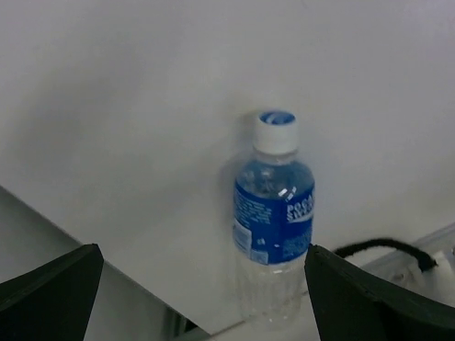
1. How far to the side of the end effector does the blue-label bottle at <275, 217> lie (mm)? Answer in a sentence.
Measured sideways from the fingers, the position of the blue-label bottle at <275, 217> is 51 mm right.
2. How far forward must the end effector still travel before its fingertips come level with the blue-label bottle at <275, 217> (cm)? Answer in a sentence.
Moving straight along its axis, the tool tip reaches the level of the blue-label bottle at <275, 217> after 8.2 cm.
